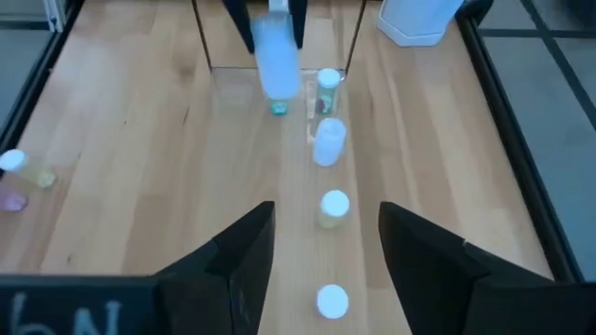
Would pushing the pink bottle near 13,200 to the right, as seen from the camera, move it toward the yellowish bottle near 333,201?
yes
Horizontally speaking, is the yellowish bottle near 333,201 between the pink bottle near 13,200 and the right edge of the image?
yes
